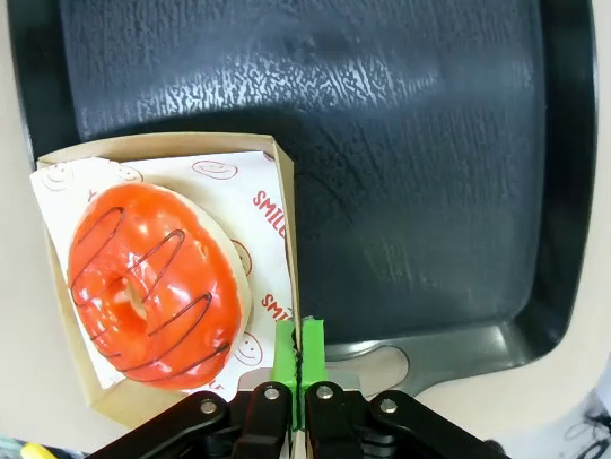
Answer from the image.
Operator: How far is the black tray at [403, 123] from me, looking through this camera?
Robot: 19.2 cm
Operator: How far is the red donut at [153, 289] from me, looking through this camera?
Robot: 13.4 cm
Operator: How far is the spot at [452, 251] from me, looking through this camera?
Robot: 21.7 cm
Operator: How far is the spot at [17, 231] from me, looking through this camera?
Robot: 22.2 cm
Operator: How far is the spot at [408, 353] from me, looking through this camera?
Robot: 23.5 cm
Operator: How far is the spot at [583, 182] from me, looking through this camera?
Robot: 18.0 cm
